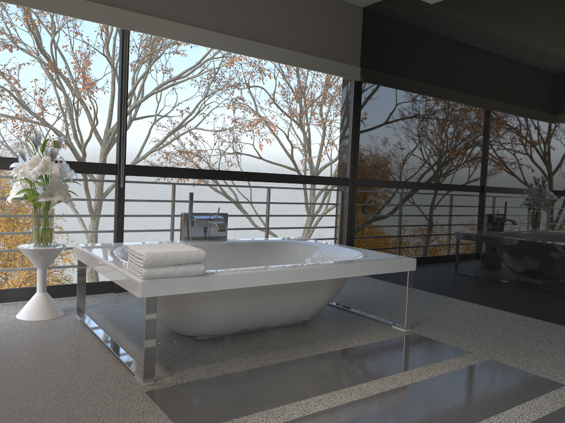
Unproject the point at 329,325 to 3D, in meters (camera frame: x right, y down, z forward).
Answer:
(0.33, 0.84, 3.45)

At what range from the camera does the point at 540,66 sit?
3875mm

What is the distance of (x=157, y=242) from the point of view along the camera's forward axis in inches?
142

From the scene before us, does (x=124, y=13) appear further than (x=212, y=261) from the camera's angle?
Yes

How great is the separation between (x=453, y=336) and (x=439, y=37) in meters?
2.85

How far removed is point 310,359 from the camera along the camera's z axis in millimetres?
2743

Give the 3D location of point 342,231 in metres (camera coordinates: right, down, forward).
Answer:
(1.19, 0.48, 9.66)

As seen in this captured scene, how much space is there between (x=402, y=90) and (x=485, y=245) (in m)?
1.79

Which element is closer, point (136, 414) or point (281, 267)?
point (136, 414)

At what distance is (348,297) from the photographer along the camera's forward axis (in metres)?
4.35

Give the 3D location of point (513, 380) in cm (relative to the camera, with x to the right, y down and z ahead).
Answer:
(122, 92, 258)

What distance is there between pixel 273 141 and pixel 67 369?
4.69 meters

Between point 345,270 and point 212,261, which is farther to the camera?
point 212,261

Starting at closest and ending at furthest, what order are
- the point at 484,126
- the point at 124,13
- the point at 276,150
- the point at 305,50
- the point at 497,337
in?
the point at 497,337 < the point at 124,13 < the point at 484,126 < the point at 305,50 < the point at 276,150

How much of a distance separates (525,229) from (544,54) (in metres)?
1.39

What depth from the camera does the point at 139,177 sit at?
5.58 metres

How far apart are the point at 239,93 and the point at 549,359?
15.8ft

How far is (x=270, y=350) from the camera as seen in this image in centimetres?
288

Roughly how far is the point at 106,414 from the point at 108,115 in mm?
15904

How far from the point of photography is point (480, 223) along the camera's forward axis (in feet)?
14.1

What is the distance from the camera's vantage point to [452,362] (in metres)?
2.80

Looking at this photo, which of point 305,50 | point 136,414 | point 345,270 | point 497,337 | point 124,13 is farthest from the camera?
point 305,50

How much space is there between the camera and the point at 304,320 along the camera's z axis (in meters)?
3.40
